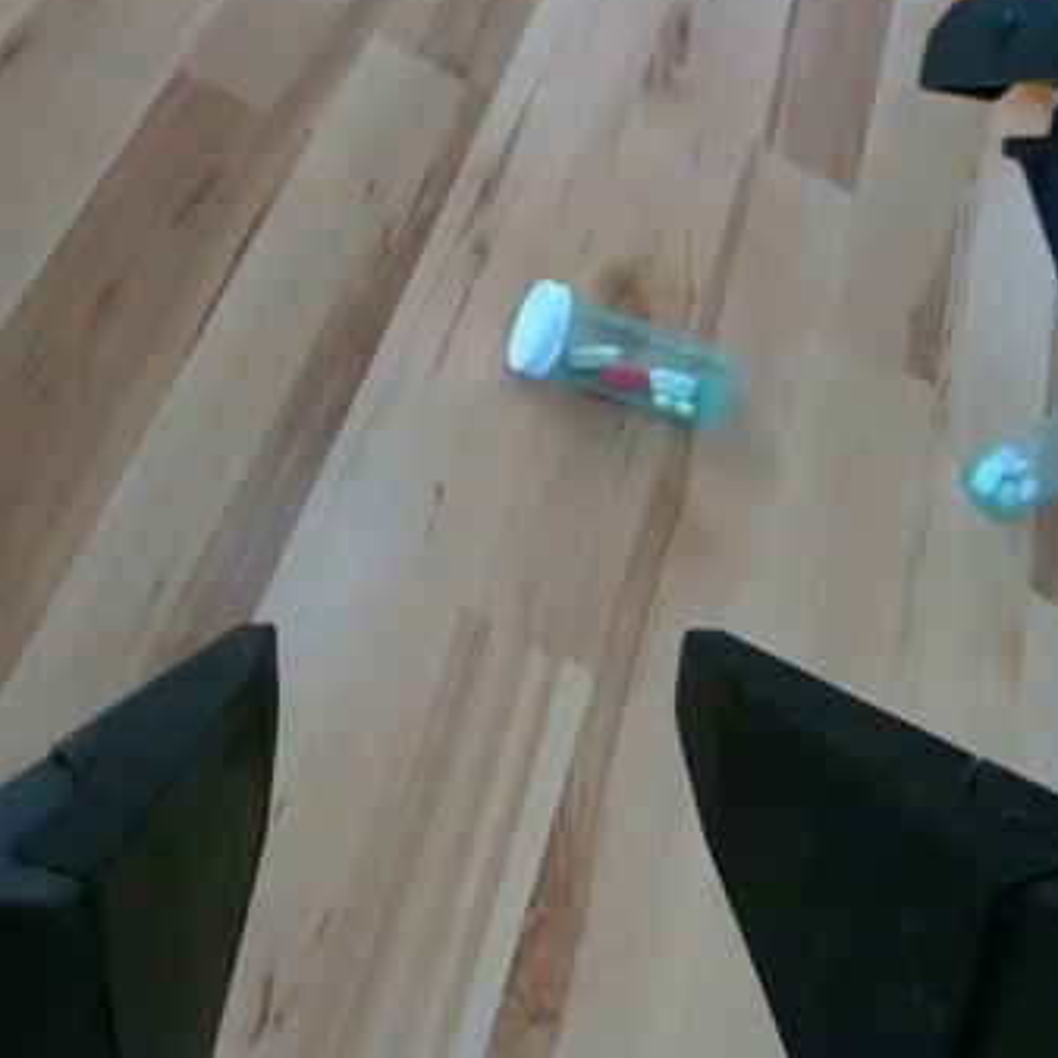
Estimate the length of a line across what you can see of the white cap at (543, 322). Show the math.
True size ≈ 2.6 cm
Opposite edges: (526, 374), (556, 284)
Size in the image = sqrt((556 - 526)^2 + (374 - 284)^2) = 95 px
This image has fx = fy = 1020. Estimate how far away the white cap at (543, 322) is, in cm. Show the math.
Depth = focal length * true size / size in the image = 1020 * 2.6 / 95 = 27.9 cm
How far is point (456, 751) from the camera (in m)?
0.250
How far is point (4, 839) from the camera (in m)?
0.061
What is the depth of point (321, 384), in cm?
27.4
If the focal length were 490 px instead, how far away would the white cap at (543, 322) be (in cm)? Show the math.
Depth = focal length * true size / size in the image = 490 * 2.6 / 95 = 13.4 cm
